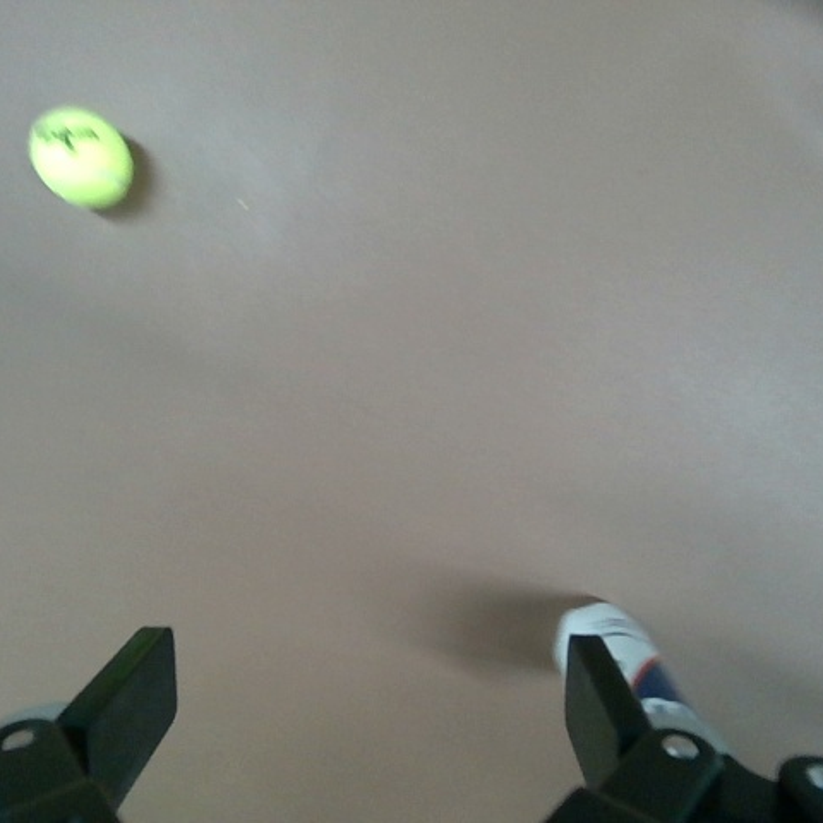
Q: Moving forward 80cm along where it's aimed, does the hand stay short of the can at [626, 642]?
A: no
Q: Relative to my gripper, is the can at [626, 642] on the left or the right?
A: right
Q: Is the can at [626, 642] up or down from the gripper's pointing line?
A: down
